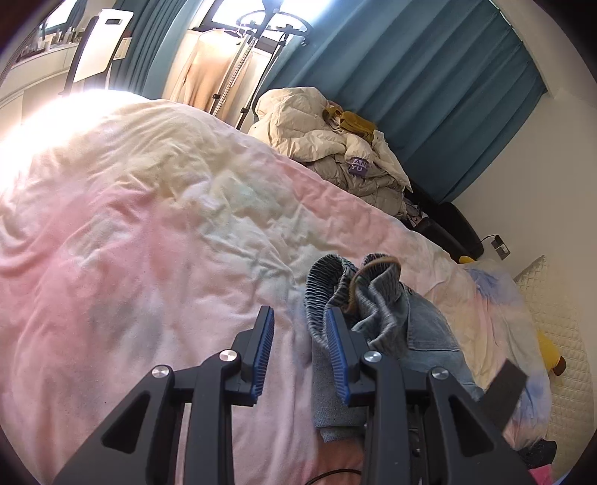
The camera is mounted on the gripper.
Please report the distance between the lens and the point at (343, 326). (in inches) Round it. around 4 in
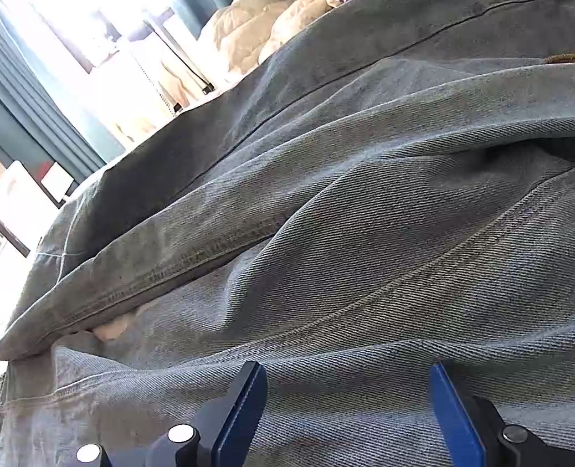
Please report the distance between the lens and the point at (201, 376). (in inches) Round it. around 6 in
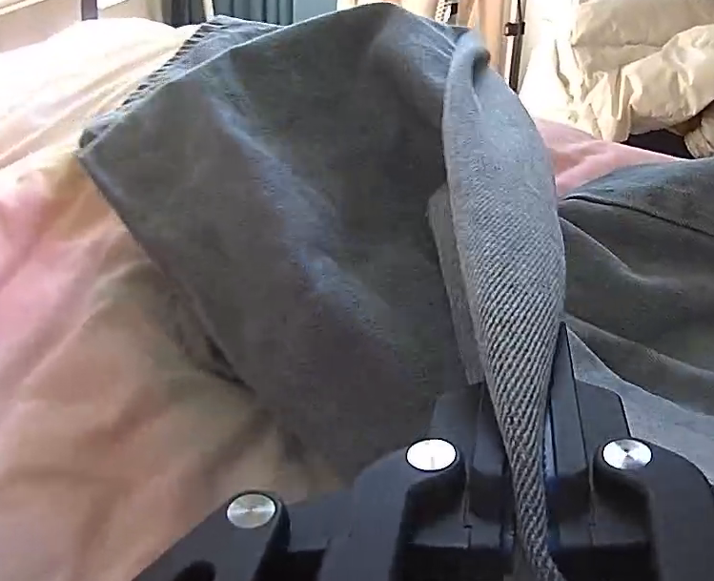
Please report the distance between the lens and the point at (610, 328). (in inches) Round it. around 9 in
